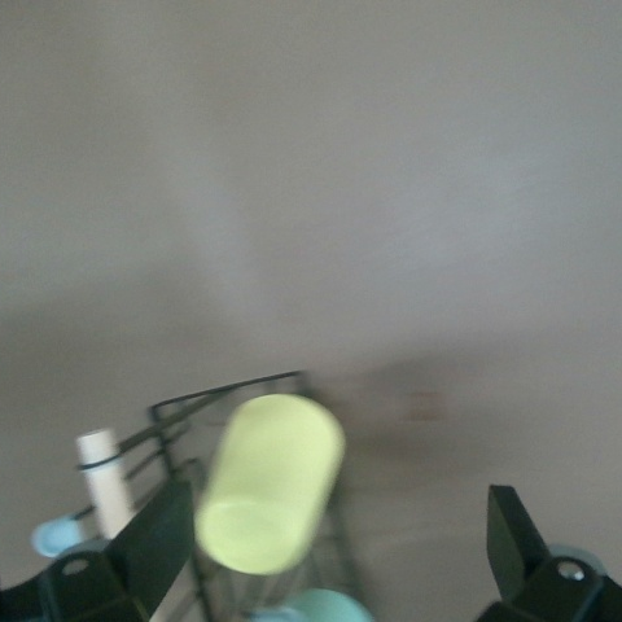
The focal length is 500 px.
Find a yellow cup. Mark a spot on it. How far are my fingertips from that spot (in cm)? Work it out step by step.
Where the fingertips would meet: pixel (344, 495), depth ~ 16.4 cm
Yellow cup: pixel (277, 459), depth ~ 26.3 cm
Ahead = object depth - fingertip depth = 26.3 - 16.4 = 9.9 cm
Right of the fingertips ~ -4.2 cm
Down from the fingertips ~ 1.7 cm
Distance = sqrt(ahead**2 + right**2 + down**2) = sqrt(9.9**2 + (-4.2)**2 + 1.7**2) = 10.9 cm
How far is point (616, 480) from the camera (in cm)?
38.6
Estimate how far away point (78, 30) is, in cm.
40.2
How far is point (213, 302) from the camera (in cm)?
40.7
